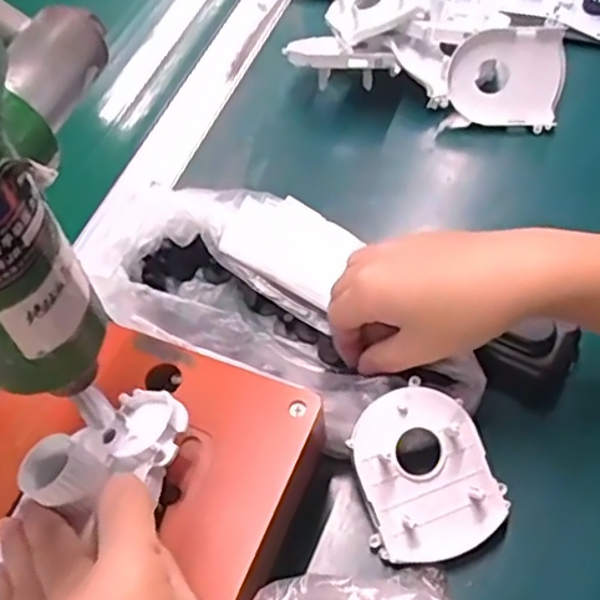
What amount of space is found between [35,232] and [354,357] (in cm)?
23.4

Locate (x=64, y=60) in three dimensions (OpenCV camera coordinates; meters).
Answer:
(-0.077, -0.078, 0.234)

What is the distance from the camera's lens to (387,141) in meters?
0.515

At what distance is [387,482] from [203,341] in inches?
4.78

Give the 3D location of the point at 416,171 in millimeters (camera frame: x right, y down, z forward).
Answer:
(82, -91, 501)

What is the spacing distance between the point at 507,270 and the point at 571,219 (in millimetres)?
179

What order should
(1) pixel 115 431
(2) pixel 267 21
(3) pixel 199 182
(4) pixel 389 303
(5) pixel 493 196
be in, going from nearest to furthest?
1. (1) pixel 115 431
2. (4) pixel 389 303
3. (5) pixel 493 196
4. (3) pixel 199 182
5. (2) pixel 267 21

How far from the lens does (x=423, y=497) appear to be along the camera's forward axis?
348mm

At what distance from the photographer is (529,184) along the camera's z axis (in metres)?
0.491

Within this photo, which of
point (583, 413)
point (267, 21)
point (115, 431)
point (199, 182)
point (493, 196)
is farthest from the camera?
point (267, 21)

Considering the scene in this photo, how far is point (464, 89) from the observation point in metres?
0.509

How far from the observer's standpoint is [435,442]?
35.9 cm

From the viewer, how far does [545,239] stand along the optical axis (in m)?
0.338

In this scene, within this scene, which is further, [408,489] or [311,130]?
[311,130]

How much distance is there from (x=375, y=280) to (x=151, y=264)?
6.87 inches

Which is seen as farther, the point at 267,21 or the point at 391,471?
the point at 267,21

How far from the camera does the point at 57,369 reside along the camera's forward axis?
0.774 feet

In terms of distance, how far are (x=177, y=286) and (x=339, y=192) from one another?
131mm

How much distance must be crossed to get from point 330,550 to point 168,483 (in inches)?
3.89

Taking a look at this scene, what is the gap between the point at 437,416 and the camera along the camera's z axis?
0.355 metres

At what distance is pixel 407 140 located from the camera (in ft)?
1.687

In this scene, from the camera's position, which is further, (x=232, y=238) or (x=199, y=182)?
(x=199, y=182)

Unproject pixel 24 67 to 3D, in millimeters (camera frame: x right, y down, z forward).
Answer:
(-86, -73, 225)
